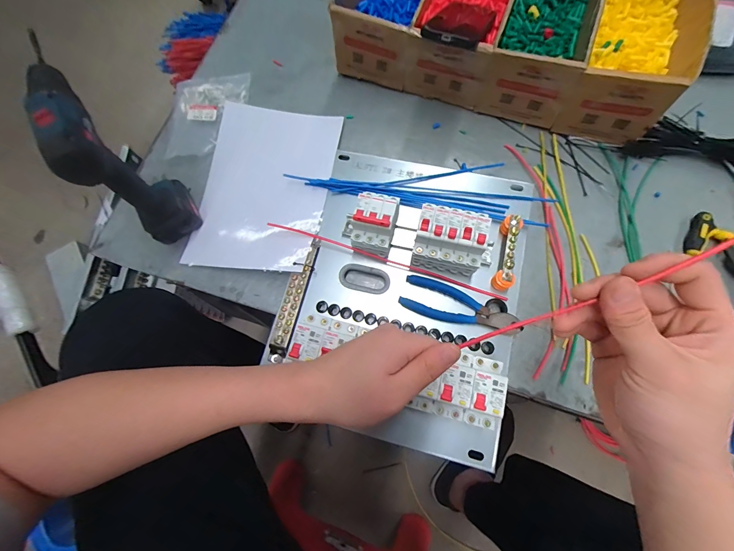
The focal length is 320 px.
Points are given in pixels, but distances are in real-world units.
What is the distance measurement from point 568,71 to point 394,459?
83.3 cm

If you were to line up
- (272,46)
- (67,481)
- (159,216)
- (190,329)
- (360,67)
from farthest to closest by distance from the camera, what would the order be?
(272,46)
(360,67)
(190,329)
(159,216)
(67,481)

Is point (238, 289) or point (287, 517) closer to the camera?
point (238, 289)

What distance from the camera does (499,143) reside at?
0.542 metres

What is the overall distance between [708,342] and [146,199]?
575 mm

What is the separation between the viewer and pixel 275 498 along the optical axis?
609mm

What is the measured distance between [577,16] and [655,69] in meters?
0.162

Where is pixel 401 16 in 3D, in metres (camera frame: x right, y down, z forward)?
(0.065, -0.486, 0.603)

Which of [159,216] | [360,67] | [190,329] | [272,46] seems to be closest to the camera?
[159,216]

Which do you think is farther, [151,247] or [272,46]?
[272,46]

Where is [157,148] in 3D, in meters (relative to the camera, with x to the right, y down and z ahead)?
(-0.350, -0.213, 0.538)

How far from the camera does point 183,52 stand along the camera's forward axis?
112.2 centimetres

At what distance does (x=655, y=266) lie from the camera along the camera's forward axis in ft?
0.702

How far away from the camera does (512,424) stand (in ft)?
2.509

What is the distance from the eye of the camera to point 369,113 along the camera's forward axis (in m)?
0.573

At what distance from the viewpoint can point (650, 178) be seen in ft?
1.670

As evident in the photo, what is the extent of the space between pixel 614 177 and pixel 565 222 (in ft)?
0.381

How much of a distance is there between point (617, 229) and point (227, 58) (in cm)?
72.4

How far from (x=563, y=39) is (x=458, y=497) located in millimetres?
883

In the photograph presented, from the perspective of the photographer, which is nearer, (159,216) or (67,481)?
(67,481)

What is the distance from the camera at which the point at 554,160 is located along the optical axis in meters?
0.521

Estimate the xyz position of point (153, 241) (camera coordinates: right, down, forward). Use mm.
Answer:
(-317, -50, 478)

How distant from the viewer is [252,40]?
2.008 feet
